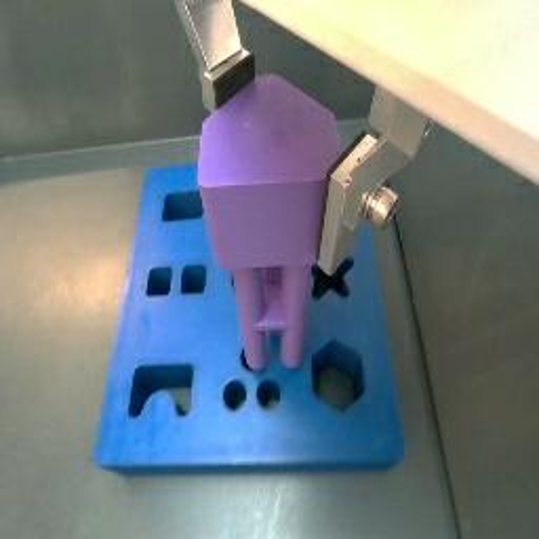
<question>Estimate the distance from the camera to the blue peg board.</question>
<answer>30.5 centimetres</answer>
